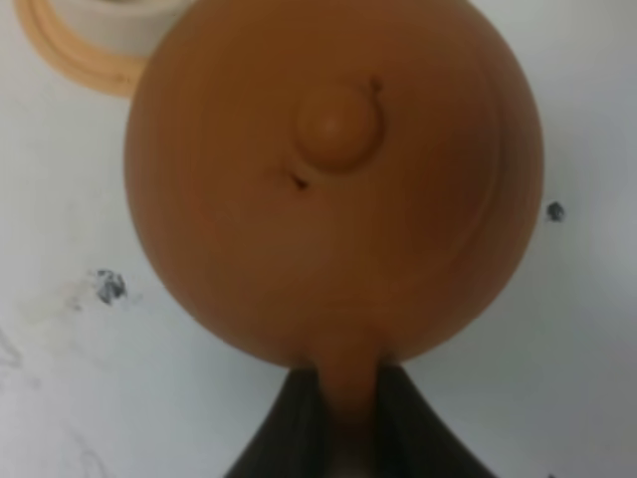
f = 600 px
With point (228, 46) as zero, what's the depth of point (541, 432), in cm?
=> 7.1
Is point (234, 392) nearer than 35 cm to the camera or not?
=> yes
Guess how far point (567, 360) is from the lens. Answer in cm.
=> 24.9
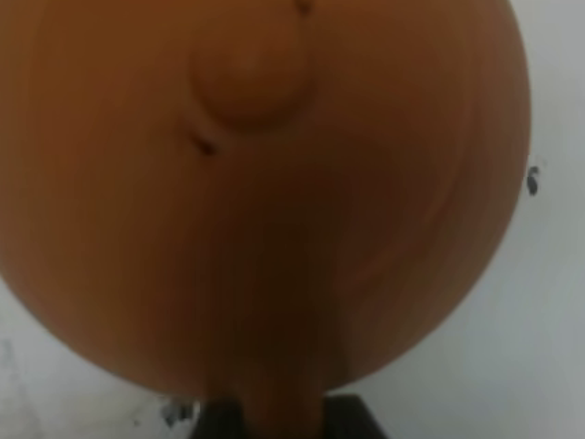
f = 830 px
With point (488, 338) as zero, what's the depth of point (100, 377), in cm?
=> -6.4
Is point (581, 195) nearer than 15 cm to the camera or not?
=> no
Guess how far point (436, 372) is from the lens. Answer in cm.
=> 26.3
